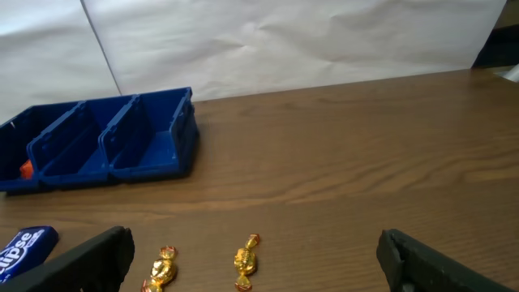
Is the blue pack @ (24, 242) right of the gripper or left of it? Left.
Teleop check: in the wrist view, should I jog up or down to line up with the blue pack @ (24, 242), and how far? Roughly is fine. 15 centimetres down.
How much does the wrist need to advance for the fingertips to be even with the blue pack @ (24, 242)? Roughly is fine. Around 12 centimetres.
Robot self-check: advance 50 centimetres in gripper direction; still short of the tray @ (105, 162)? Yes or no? No.
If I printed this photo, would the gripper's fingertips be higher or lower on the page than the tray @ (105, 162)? Lower.
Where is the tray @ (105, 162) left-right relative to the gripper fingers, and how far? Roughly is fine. 21 centimetres left.
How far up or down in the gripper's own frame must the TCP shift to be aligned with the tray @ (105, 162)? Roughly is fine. 11 centimetres down.
